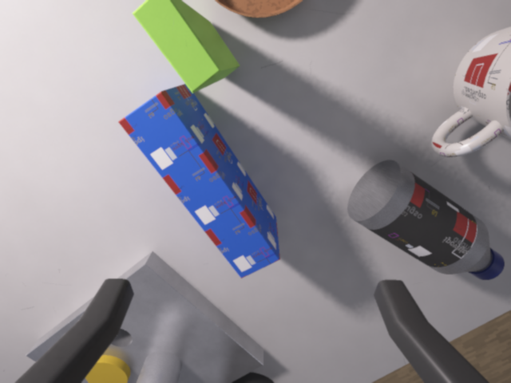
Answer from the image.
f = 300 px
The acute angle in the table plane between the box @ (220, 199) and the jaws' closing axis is 58°.
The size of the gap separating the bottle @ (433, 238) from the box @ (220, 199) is 0.065 m.
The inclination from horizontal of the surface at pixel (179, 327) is 0°.
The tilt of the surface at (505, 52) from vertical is 7°.
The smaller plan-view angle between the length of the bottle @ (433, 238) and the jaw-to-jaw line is 32°.
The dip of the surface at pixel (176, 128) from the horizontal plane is 0°.
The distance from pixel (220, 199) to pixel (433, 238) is 0.171 m.
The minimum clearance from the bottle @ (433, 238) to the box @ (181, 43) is 0.146 m.
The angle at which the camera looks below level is 66°.
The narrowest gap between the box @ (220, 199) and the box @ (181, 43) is 0.028 m.
